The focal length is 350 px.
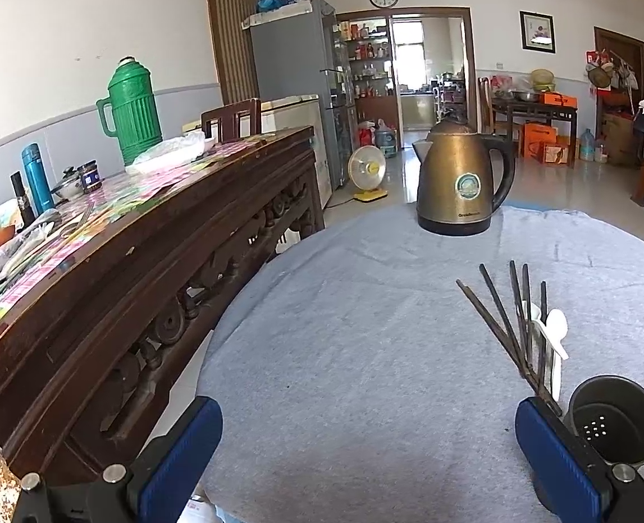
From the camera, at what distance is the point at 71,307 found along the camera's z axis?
27.1 centimetres

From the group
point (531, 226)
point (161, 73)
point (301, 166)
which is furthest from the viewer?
point (161, 73)

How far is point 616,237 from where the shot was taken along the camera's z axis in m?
0.544

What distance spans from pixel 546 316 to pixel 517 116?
4273mm

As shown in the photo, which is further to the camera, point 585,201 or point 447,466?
point 585,201

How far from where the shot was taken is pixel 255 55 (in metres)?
2.657

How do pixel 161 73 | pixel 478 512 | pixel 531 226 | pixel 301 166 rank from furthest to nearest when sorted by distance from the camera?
pixel 161 73 > pixel 301 166 > pixel 531 226 > pixel 478 512

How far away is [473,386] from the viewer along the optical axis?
0.324 metres

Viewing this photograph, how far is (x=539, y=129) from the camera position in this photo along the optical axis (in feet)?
11.203

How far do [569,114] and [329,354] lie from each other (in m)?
4.345

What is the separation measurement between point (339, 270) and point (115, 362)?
0.386m

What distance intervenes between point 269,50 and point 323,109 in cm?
76.0

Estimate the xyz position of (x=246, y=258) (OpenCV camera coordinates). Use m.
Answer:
(-0.142, -0.007, 0.634)

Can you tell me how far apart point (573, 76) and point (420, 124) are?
7.878 feet

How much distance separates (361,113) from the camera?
13.846ft

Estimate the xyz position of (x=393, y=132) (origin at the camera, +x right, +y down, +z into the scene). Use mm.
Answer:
(882, -1695, 4189)

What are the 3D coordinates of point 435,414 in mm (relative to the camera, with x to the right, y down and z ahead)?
(111, 151, 305)

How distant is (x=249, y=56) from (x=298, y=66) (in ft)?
1.498

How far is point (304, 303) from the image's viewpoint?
1.705 feet

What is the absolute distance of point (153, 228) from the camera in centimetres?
39.3

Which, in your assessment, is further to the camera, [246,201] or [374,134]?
[374,134]

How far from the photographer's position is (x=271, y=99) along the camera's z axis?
9.301 feet

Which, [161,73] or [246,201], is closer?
[246,201]
